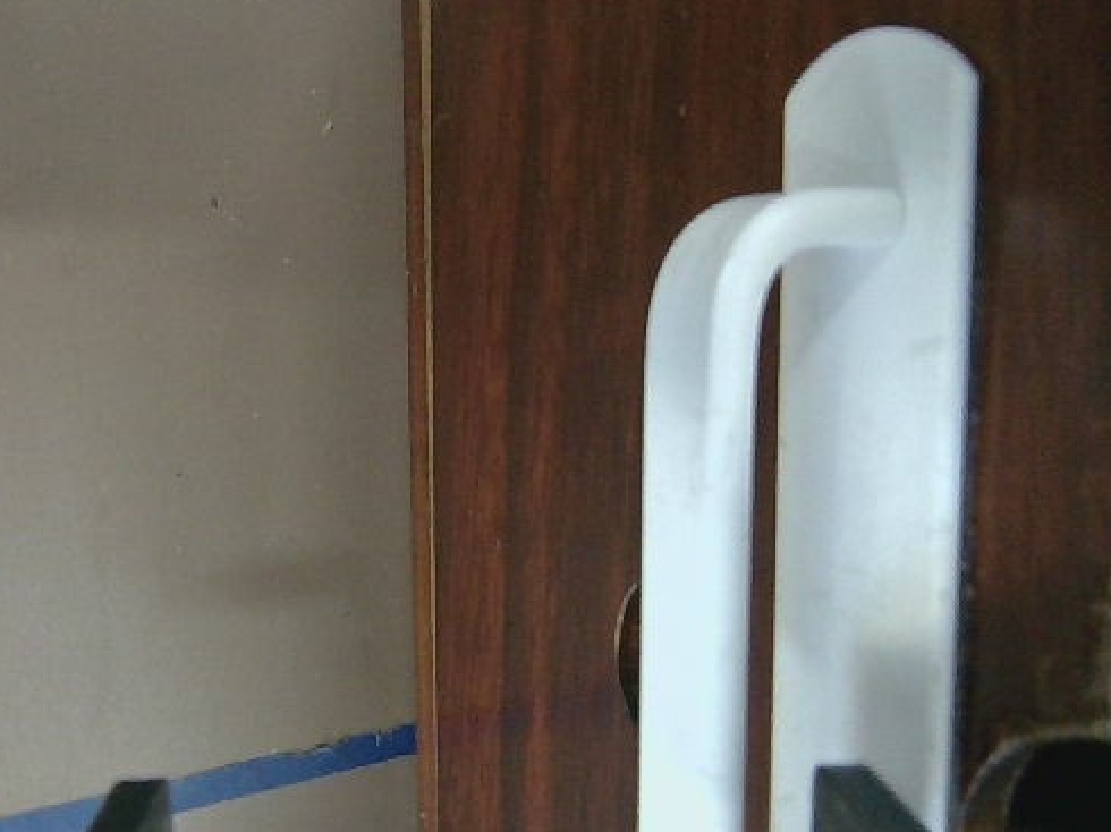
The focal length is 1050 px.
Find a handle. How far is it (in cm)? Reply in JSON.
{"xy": [867, 230], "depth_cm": 13.0}
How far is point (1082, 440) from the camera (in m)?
0.122
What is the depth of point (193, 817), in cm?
27.8
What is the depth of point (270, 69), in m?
0.266
